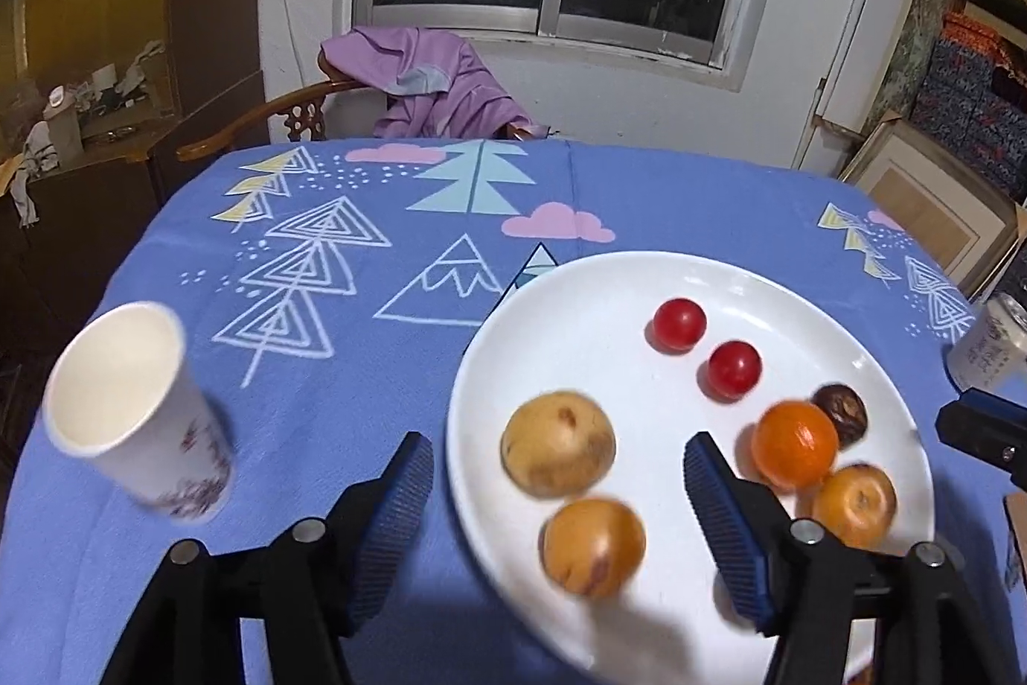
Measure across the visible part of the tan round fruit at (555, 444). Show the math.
Real size ~ 4.6 cm
Opposite edges: (502, 455), (613, 433)
Size in pixels = sqrt((613 - 502)**2 + (455 - 433)**2) = 113 px
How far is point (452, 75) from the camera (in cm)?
80.7
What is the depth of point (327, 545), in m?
0.069
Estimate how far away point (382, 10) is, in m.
1.013
